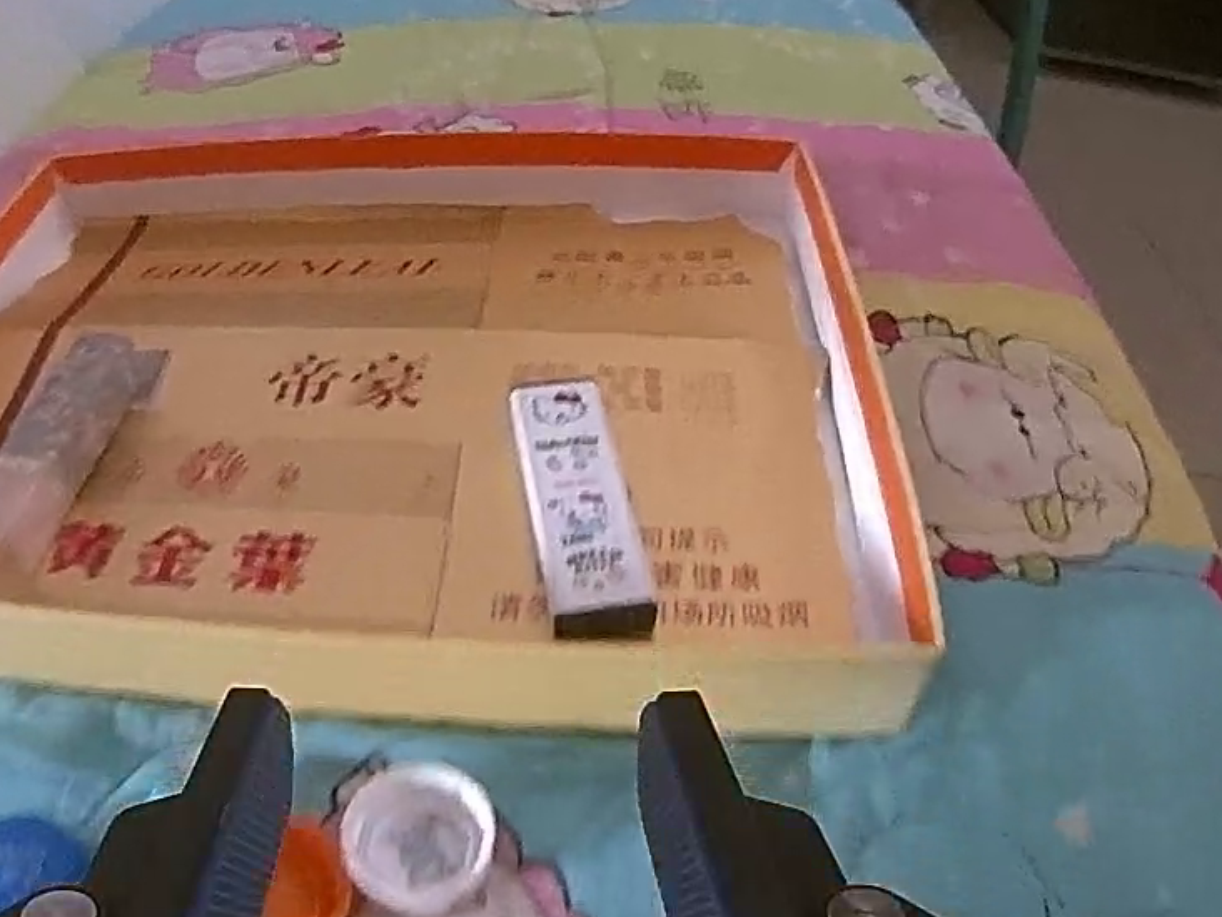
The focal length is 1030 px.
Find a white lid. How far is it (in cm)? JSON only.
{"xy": [416, 839], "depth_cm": 20.4}
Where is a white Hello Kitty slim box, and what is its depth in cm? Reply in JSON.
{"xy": [578, 510], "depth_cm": 25.2}
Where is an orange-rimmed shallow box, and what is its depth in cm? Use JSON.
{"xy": [890, 476], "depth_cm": 23.6}
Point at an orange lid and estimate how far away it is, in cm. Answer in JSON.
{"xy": [308, 894], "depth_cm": 18.8}
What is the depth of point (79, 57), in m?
0.573
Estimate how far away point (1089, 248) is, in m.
1.286
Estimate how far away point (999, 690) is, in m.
0.219
